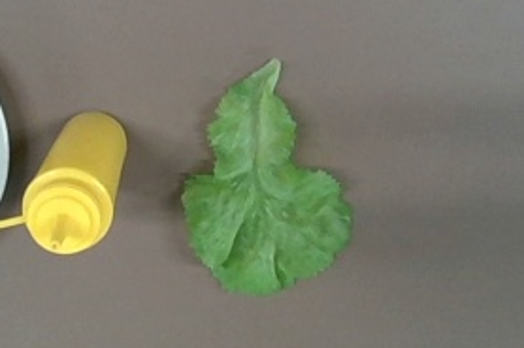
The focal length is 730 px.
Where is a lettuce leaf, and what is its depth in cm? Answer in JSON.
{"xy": [270, 221], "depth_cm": 51.7}
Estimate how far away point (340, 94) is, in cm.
51.4
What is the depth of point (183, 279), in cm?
54.6
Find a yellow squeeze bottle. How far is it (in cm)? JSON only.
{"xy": [70, 196], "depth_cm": 37.5}
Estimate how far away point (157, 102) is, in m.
0.515
